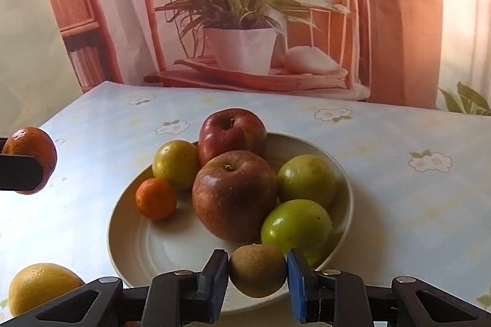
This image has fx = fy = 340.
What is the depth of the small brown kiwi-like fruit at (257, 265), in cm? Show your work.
Physical size: about 2.2 cm
Edges: (257, 244), (257, 297)
Apparent size = 297 - 244 = 53 px
Distance from the camera = focal length * physical size / apparent size = 340 * 2.2 / 53 = 14.1 cm
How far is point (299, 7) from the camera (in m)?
0.468
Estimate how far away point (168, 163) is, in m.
0.289
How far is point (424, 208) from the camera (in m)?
0.259
